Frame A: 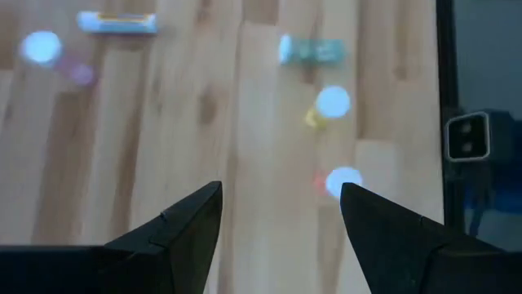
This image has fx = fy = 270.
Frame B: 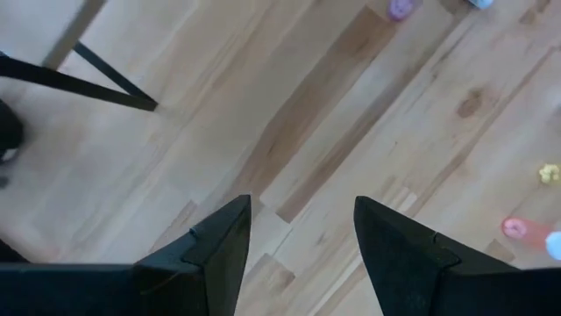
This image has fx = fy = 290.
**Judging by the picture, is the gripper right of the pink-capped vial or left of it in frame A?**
right

